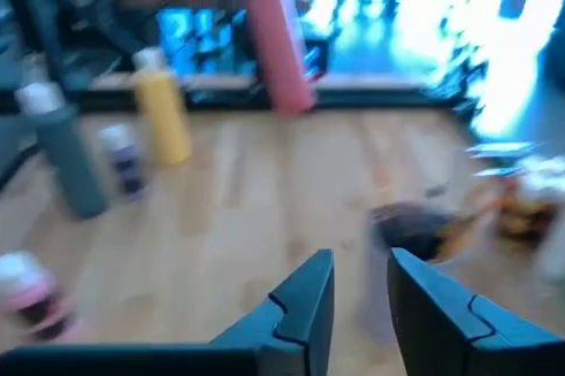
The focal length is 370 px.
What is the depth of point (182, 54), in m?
2.677
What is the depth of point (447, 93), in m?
0.800
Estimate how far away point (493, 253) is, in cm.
47.1
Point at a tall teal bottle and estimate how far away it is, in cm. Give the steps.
Location: (52, 115)
Edge pixels: (36, 83), (98, 213)
Span in the image = sqrt((98 - 36)^2 + (213 - 83)^2) = 144 px
Physical span ≈ 16.2 cm
Depth = focal length * physical span / span in the image = 370 * 16.2 / 144 = 41.6 cm
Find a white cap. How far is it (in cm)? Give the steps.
Location: (14, 271)
Edge pixels: (3, 255), (24, 291)
Span in the image = sqrt((24 - 3)^2 + (291 - 255)^2) = 42 px
Physical span ≈ 3.2 cm
Depth = focal length * physical span / span in the image = 370 * 3.2 / 42 = 28.2 cm
